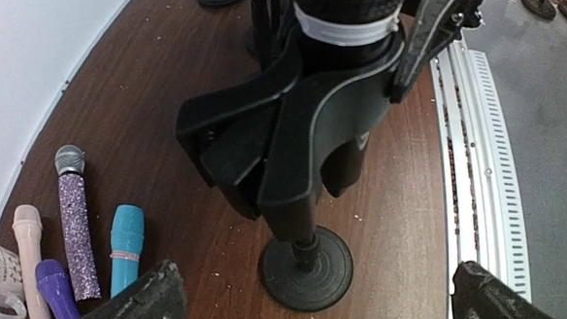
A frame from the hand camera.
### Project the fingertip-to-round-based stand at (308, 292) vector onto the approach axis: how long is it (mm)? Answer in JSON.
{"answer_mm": 163}

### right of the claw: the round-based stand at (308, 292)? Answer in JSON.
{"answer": false}

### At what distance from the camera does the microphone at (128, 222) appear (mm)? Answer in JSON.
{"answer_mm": 351}

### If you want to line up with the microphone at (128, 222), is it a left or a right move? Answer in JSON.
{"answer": "left"}

